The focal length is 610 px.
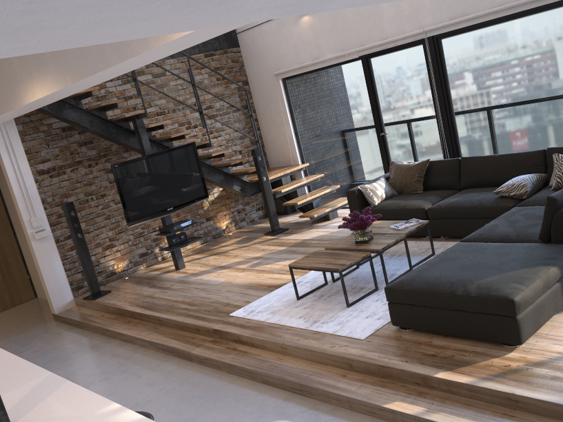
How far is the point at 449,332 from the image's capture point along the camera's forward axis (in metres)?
4.07

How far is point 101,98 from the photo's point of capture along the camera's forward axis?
7997 millimetres

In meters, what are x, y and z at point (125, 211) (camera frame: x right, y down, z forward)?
(-1.82, 0.00, 7.15)

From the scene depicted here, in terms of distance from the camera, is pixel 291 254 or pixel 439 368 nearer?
pixel 439 368

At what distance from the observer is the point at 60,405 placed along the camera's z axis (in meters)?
2.81

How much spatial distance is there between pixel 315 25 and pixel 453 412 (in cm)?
610

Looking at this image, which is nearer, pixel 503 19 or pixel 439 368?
pixel 439 368

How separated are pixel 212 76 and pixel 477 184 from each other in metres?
4.40

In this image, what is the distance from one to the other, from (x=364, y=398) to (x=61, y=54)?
294cm

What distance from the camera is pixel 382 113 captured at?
8.05 metres

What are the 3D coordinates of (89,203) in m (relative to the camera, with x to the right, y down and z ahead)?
(-2.47, -0.10, 7.85)

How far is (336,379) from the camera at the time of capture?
413 centimetres

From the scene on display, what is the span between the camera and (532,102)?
659cm

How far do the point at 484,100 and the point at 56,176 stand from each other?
5188 mm

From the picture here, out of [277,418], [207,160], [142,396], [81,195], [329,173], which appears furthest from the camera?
[329,173]

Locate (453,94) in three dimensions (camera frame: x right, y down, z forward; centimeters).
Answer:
(201, -136, 724)

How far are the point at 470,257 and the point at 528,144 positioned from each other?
9.43ft

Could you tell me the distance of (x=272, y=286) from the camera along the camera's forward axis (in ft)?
20.3

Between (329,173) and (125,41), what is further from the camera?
(329,173)

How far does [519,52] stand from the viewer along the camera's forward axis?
653cm

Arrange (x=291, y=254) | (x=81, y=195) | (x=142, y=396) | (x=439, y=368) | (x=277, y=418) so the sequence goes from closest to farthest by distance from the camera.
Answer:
(x=439, y=368) < (x=277, y=418) < (x=142, y=396) < (x=291, y=254) < (x=81, y=195)

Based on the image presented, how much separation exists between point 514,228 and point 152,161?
430 cm

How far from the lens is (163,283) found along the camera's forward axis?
7.34m
